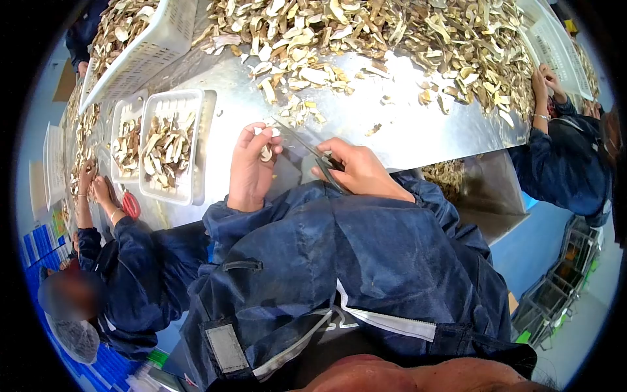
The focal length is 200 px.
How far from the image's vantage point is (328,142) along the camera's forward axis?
1.006ft

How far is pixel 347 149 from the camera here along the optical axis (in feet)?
0.944

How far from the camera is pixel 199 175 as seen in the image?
1.255ft

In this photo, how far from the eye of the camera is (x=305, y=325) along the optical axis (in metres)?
0.134

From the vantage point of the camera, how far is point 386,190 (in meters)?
0.290

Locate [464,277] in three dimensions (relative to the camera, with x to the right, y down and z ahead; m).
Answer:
(0.140, 0.081, 0.153)

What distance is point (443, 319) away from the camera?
131 mm

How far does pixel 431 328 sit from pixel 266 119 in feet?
1.332

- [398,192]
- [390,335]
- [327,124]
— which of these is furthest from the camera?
[327,124]

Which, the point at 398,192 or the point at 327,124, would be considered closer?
the point at 398,192

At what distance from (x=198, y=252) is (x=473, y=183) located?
4.227 ft

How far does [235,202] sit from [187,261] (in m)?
0.487

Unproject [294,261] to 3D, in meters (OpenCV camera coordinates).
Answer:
(-0.031, 0.064, 0.194)

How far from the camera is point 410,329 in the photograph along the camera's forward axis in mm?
123

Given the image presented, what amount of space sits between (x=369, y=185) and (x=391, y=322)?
0.196 meters

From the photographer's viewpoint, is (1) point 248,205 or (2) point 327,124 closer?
(1) point 248,205

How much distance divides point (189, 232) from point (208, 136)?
45.0 centimetres

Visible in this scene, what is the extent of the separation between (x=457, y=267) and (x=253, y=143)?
0.319m

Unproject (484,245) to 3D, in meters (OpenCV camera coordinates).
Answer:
(0.289, 0.087, 0.270)

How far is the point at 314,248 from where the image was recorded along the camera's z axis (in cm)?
18.8

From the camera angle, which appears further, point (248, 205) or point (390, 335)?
point (248, 205)

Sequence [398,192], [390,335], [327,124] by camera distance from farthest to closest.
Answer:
[327,124] > [398,192] > [390,335]

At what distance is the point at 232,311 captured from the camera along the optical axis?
177 millimetres
